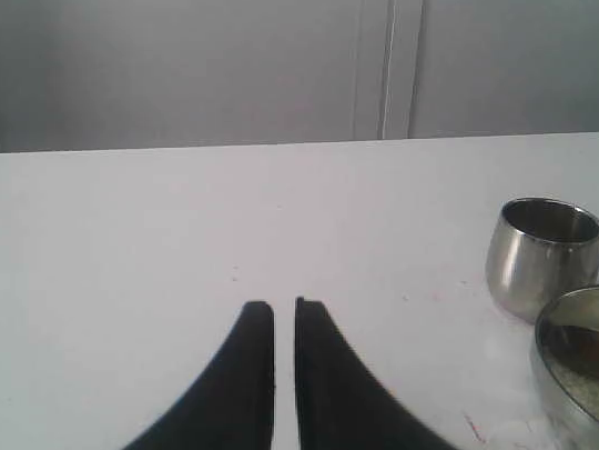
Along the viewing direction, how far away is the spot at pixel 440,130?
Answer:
The spot at pixel 440,130 sits about 107 cm away.
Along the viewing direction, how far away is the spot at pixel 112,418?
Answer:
The spot at pixel 112,418 sits about 36 cm away.
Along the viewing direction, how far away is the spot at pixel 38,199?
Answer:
The spot at pixel 38,199 sits about 61 cm away.
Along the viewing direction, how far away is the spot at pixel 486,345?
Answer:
The spot at pixel 486,345 sits about 41 cm away.
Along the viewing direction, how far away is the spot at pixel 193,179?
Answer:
The spot at pixel 193,179 sits about 65 cm away.
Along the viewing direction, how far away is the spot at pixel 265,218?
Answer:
The spot at pixel 265,218 sits about 57 cm away.
